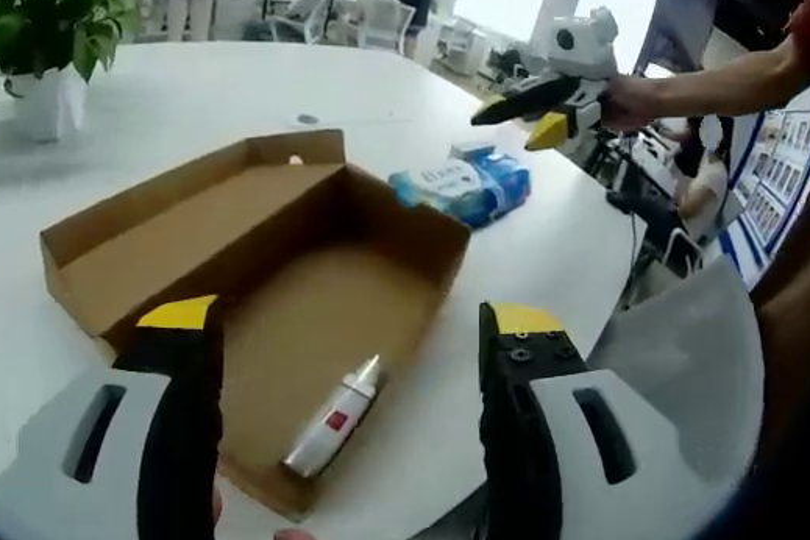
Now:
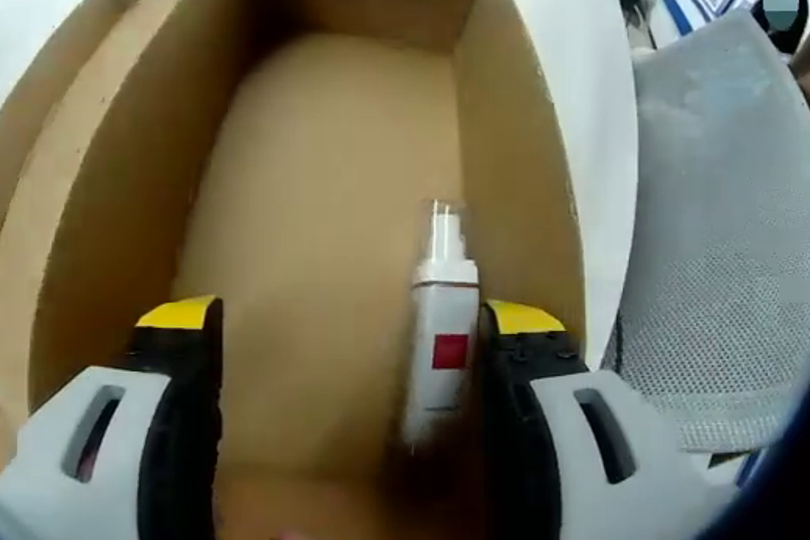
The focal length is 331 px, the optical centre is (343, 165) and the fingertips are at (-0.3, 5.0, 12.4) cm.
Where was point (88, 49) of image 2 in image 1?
[222, 175]
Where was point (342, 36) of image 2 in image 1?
[373, 252]
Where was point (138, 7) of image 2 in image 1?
[263, 169]
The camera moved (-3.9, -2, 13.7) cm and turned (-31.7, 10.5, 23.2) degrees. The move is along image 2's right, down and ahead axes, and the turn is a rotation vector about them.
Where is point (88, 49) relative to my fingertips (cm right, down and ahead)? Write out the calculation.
Match in image 1: (222, 175)
Lens distortion: too large to triangulate
Estimated depth ≈ 18.9 cm
Right of the camera ≈ -19.9 cm
Down from the camera ≈ -9.1 cm
Offset = (right, down, depth) - fingertips = (-19.9, -9.1, 18.9) - (-0.3, 5.0, 12.4) = (-19.6, -14.1, 6.5) cm
Between the fingers? no
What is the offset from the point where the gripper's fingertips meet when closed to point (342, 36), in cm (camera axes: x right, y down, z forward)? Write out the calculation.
Match in image 1: (373, 252)
Lens distortion: small
Corrected for the turn = (373, 252) rotated by (31.7, -10.5, -23.2) degrees = (307, 62)
Shift in x = 307 - 342 = -35 px
Pixels from centre = 307 - 343 = -36 px
Depth = (focal length · move right - pixels from centre · move ahead) / shift = (331 · (-3.9) - (-36) · 13.7) / (-35) = (-1290.9 - (-493.2)) / (-35) = -797.7 / (-35) = 22.8 cm
Right of the camera ≈ 0.0 cm
Down from the camera ≈ -9.4 cm
Offset = (right, down, depth) - fingertips = (0.0, -9.4, 22.8) - (-0.3, 5.0, 12.4) = (0.3, -14.4, 10.4) cm
Between the fingers? no
